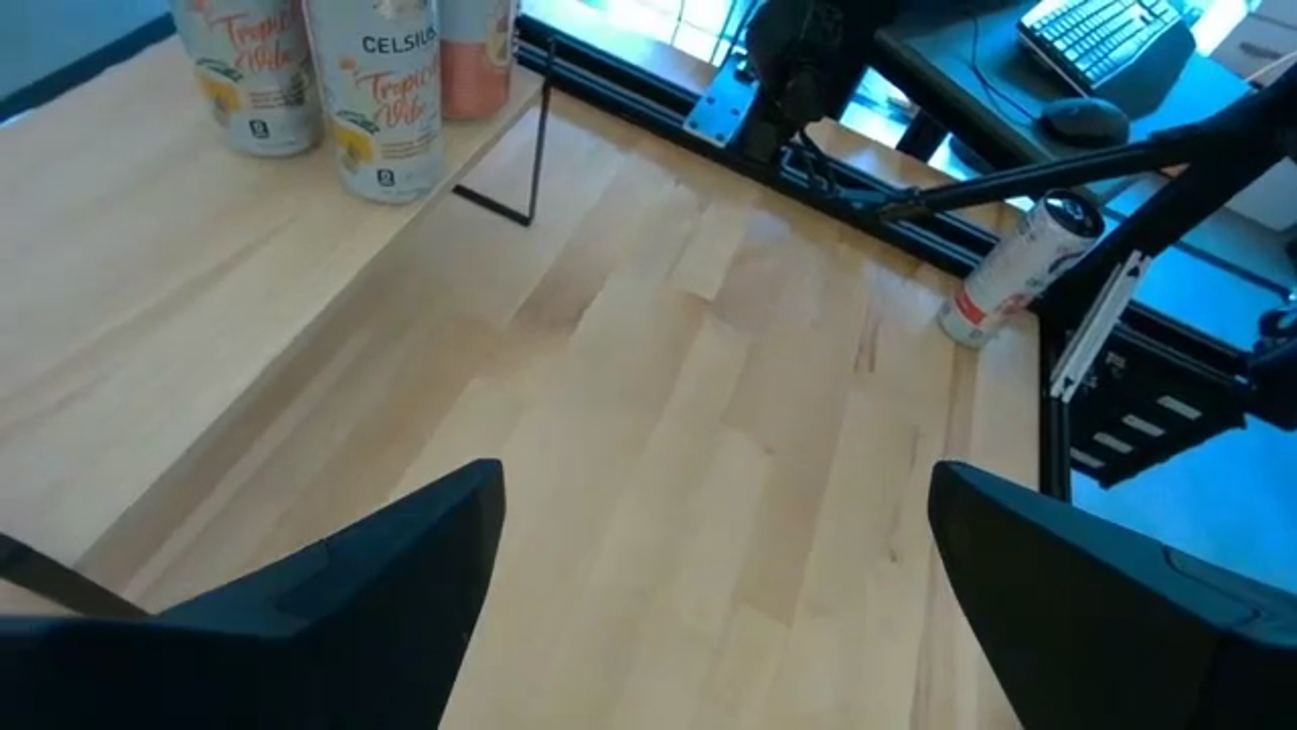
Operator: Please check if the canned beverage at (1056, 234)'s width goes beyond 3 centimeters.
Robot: Yes
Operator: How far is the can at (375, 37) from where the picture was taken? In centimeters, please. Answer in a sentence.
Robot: The distance from the camera to the can at (375, 37) is 28.9 centimeters.
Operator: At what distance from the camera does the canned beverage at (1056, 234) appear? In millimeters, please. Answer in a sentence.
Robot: The distance between the lens and the canned beverage at (1056, 234) is 531 millimeters.
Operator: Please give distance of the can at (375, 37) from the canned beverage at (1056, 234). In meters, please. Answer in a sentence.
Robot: In the real scene, the can at (375, 37) and the canned beverage at (1056, 234) are separated by 0.514 meters, point to point.
